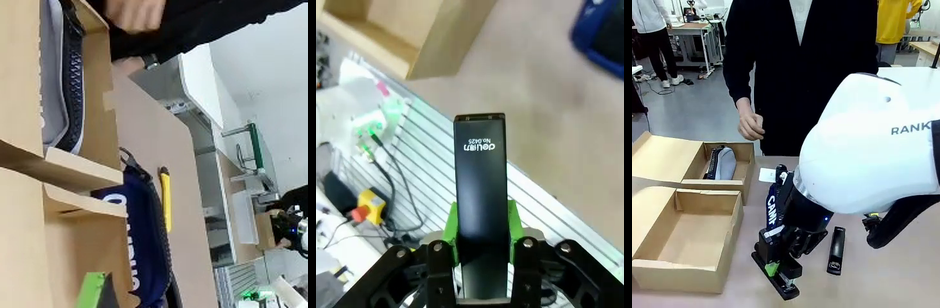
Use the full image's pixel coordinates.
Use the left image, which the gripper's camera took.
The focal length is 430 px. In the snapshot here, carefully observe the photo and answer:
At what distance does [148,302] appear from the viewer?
64.2 centimetres

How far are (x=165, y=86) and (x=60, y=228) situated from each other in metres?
1.103

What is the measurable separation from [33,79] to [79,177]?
128 mm

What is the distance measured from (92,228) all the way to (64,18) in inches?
10.65

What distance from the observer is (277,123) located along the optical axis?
11.385ft

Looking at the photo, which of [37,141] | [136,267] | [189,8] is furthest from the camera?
[189,8]

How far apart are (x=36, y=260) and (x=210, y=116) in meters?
1.452

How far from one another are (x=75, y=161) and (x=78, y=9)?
0.787ft

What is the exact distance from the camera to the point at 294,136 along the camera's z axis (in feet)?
11.138

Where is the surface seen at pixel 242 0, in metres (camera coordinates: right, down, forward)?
(0.156, -0.281, 0.744)

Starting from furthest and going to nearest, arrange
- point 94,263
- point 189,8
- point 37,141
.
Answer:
1. point 189,8
2. point 94,263
3. point 37,141

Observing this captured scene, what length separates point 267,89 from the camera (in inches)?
137.10

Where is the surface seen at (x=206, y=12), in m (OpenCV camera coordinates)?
(0.091, -0.261, 0.765)

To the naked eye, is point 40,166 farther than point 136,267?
No

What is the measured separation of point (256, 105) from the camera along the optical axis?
140.38 inches

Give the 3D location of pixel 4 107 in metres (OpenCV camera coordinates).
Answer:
(-0.122, -0.038, 0.335)

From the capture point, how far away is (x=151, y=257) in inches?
26.27

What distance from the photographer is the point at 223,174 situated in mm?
2040

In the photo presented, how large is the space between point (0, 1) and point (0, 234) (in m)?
0.194

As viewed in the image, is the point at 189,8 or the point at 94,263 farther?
the point at 189,8

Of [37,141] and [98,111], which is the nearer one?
[37,141]

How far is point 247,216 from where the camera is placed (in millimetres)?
2249

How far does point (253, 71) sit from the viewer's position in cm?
327.1
